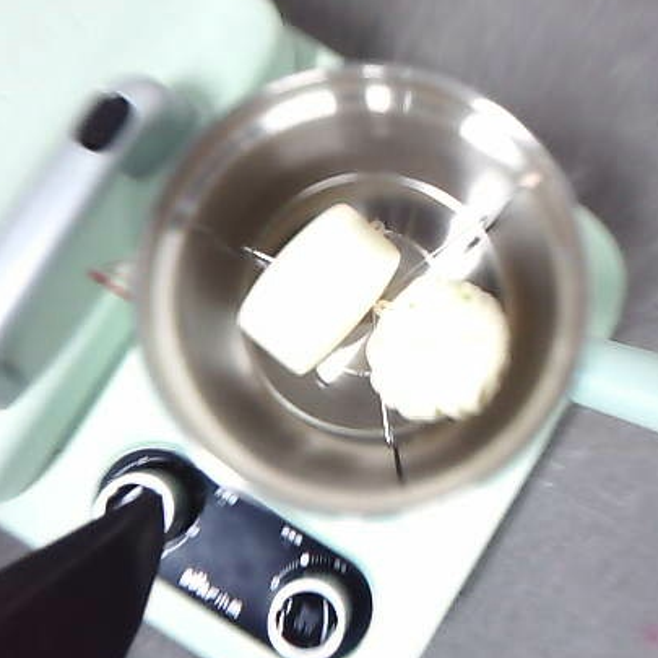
the small steamer at (363, 281) lateral offset - left: 22 mm
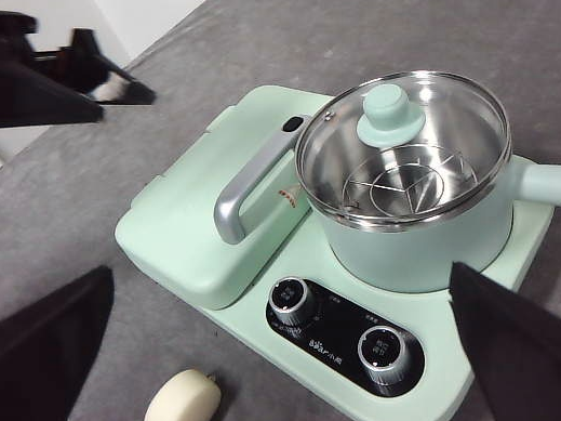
the smooth bun at (184, 399) lateral offset - left: 78 mm
